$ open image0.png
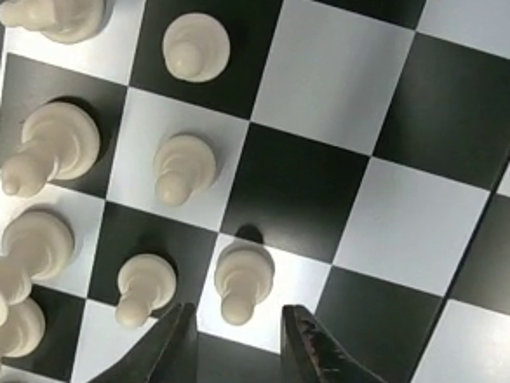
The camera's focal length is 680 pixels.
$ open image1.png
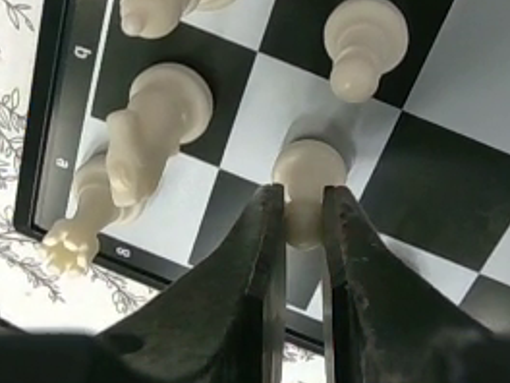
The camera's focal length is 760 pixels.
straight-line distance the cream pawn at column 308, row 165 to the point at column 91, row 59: 2 inches
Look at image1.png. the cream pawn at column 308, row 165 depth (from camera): 6 inches
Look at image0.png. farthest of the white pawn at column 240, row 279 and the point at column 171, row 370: the white pawn at column 240, row 279
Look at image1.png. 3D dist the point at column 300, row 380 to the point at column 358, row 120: 4 inches
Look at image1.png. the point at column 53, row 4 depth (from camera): 6 inches
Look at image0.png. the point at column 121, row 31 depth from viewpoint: 7 inches
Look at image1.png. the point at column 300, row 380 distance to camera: 9 inches
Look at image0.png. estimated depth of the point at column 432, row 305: 7 inches
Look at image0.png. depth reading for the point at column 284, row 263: 7 inches
